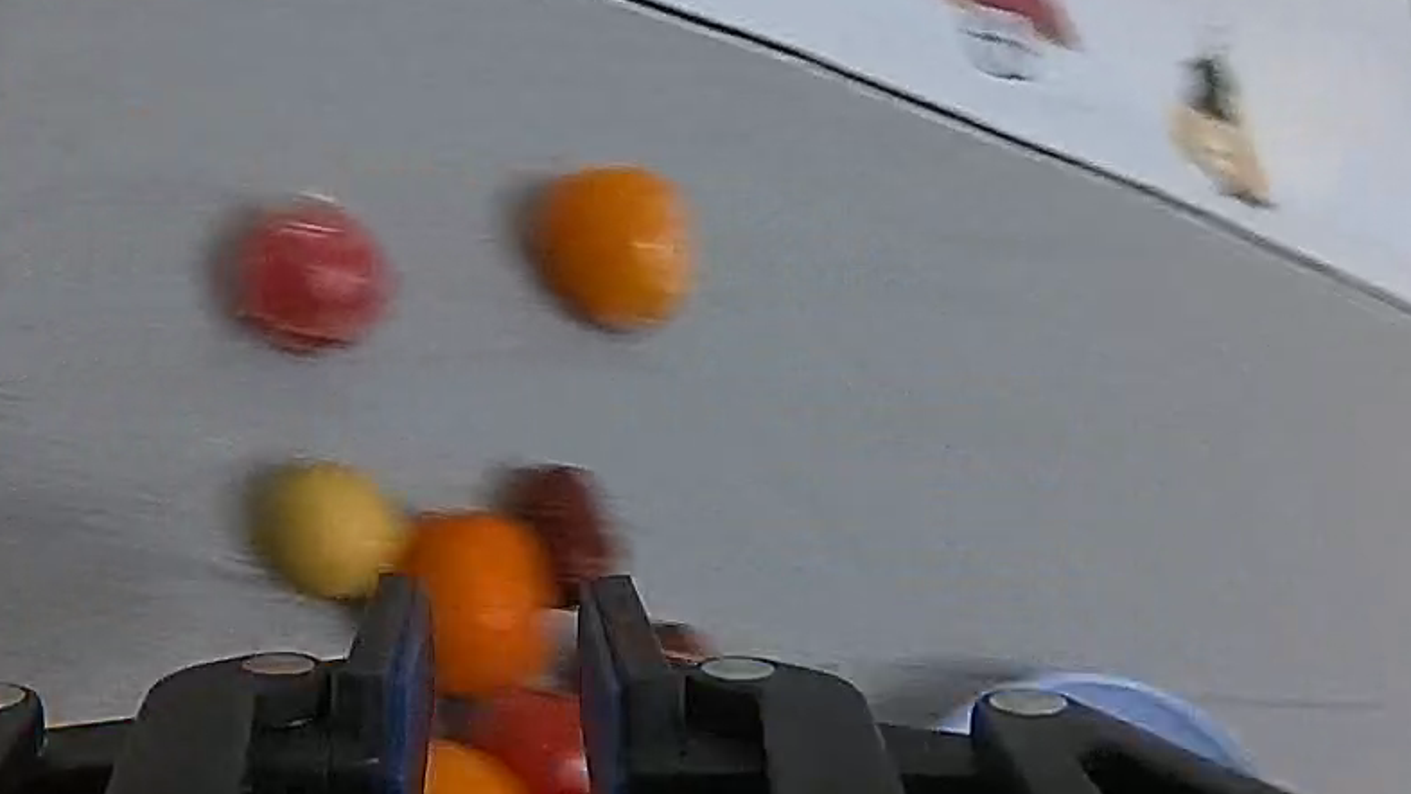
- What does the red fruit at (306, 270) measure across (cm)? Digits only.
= 3.4
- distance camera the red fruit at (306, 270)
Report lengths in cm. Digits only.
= 27.9
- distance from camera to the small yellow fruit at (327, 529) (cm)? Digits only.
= 25.4
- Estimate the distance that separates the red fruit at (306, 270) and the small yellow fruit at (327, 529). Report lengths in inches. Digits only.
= 2.2
